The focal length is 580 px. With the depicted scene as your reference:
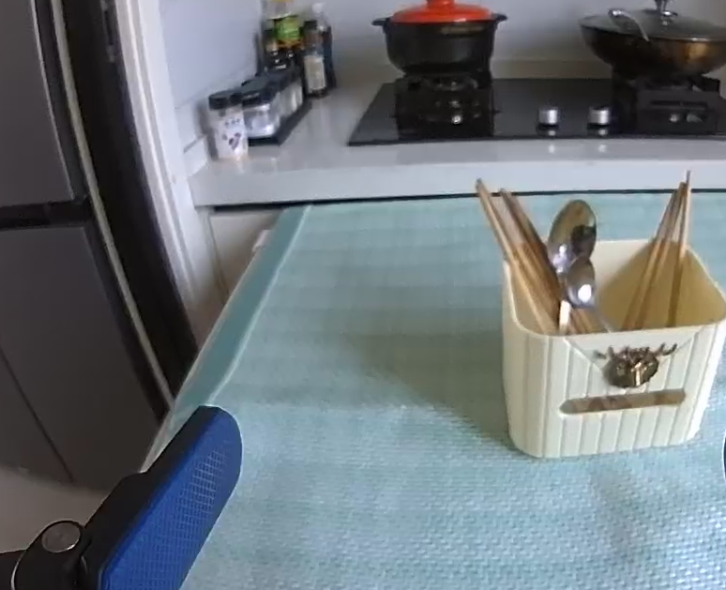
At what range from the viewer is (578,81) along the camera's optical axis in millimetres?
1164

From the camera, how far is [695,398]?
377 mm

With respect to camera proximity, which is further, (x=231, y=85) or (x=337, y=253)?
(x=231, y=85)

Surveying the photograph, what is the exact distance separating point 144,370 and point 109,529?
41.47 inches

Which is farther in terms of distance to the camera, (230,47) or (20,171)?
(230,47)

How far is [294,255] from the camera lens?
0.752m

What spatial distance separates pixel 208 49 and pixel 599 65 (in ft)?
2.839

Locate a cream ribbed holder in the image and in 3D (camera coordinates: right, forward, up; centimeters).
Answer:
(616, 370), at (17.0, 36.5, -5.4)

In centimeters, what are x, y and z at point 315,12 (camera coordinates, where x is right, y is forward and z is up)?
(-12.7, 118.4, 61.9)

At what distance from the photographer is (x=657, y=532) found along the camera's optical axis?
343 mm

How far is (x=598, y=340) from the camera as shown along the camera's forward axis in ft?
1.168

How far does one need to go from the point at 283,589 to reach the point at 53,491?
53.44 inches

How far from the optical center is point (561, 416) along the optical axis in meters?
0.398

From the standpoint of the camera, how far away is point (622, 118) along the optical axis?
91.0cm

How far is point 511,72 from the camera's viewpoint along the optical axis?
1.232 metres

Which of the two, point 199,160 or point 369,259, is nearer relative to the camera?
point 369,259

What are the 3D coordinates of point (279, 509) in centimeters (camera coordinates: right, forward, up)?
(-7.0, 42.5, -16.5)

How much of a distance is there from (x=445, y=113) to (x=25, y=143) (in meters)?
0.742
